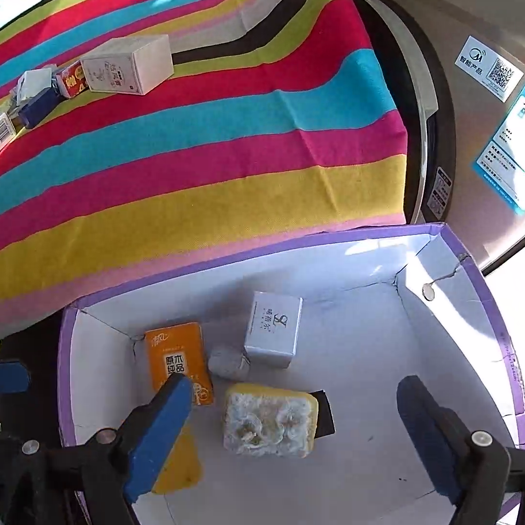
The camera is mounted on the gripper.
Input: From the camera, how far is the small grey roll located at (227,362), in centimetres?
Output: 22.7 centimetres.
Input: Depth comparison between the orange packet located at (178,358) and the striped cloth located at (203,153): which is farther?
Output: The orange packet.
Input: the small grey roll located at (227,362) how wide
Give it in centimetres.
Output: 3.4 centimetres.
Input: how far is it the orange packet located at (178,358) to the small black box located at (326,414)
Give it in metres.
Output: 0.133 metres.
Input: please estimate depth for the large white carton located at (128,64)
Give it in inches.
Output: 7.0 inches.
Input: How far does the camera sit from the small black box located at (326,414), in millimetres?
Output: 226 millimetres.
